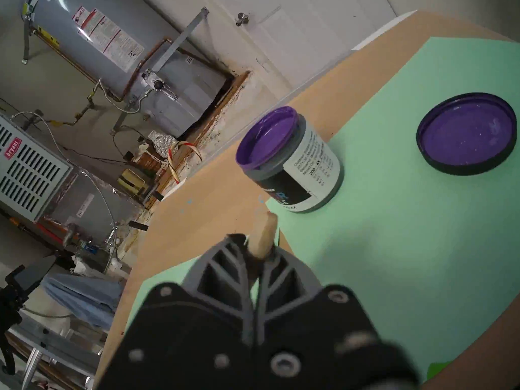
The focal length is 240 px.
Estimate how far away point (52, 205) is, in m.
1.25
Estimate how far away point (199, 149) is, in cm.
150.8
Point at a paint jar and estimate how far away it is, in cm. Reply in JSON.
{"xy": [281, 154], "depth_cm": 18.9}
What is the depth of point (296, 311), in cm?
6.9
